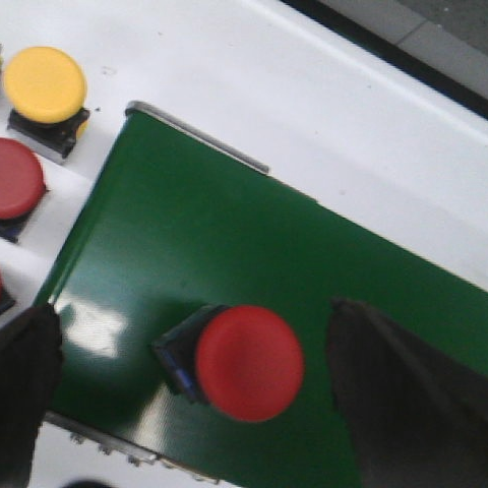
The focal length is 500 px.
Distance of the red button @ 249,353 from the lens? [inches] Just the number.
=> 7.1
Estimate the camera's range to the yellow button @ 44,81. [inches] Just the number.
=> 9.4
width of the red button @ 249,353? [inches] Just the number.
=> 1.6
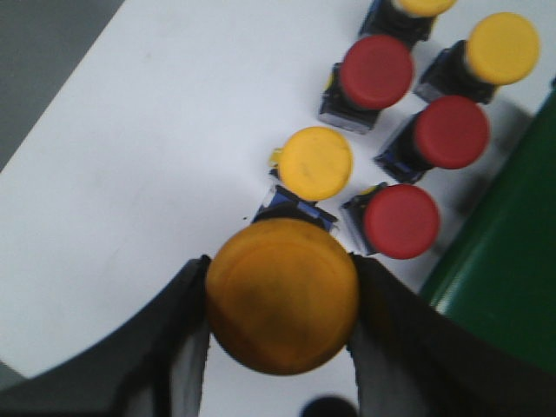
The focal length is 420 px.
Distance of the red button @ 377,65 from the lens? [inches] Just the number.
=> 8.8
Estimate the camera's range to the yellow button @ 282,286. [inches] Just the number.
=> 4.2
